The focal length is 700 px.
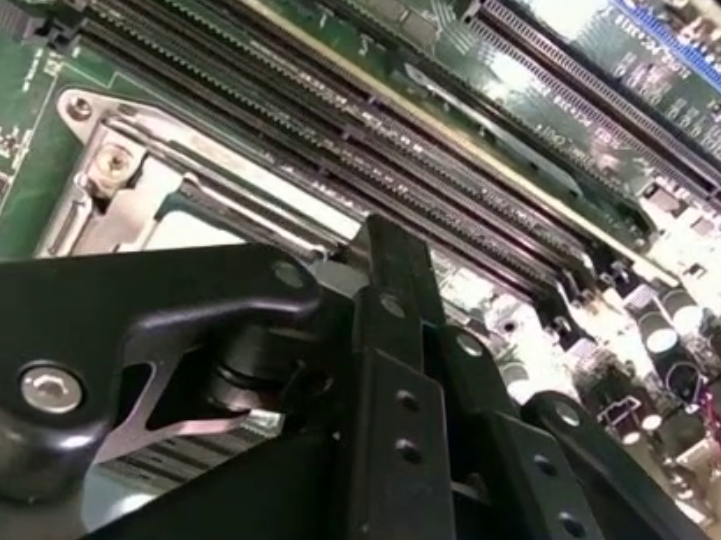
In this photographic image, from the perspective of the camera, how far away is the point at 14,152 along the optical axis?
0.163 m

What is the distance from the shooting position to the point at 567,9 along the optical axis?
150 millimetres

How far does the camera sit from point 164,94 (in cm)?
15.7

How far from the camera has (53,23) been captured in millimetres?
133

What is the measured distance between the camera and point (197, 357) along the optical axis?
10.7 centimetres

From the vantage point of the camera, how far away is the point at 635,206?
17.6 cm

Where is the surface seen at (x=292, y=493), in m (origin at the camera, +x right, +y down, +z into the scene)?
(-0.008, 0.025, 0.076)

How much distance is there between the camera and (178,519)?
0.217 feet

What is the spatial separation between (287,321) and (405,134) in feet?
0.226

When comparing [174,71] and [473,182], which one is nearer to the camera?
[174,71]

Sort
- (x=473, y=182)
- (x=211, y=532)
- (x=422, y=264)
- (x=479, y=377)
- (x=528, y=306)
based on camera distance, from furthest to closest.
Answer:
(x=528, y=306), (x=473, y=182), (x=422, y=264), (x=479, y=377), (x=211, y=532)

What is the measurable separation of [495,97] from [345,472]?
10.9 cm

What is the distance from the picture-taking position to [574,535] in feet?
0.268

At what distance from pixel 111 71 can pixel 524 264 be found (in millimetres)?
112

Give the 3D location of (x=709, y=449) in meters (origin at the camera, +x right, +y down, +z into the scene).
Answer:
(0.104, 0.054, 0.208)

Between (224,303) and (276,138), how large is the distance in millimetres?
68

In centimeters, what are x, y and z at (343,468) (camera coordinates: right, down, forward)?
(-0.2, 2.2, 7.7)

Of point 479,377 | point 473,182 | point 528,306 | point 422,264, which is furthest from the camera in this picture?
point 528,306

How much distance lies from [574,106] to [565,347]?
60 millimetres

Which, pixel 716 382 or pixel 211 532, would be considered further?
pixel 716 382

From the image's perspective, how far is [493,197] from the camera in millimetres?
173

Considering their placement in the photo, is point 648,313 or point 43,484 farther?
point 648,313

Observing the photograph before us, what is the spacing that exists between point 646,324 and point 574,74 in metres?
0.082
